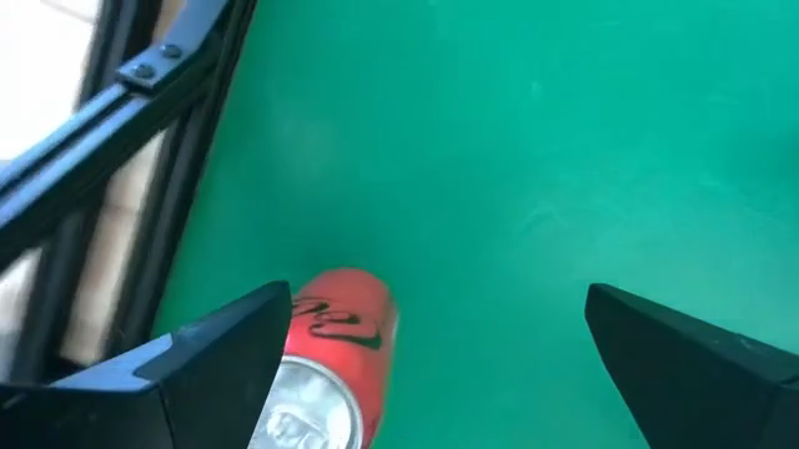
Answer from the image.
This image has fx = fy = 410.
Move the end effector until it points at the glossy red can at pixel x=332, y=362 — how far in each direction, sideways and vertical? Give it in centimeters.

3.5 cm left; 3.9 cm down

how far forward along the approach axis is the glossy red can at pixel x=332, y=362 relative to the finger tips
Give it in centimeters.

2.3 cm

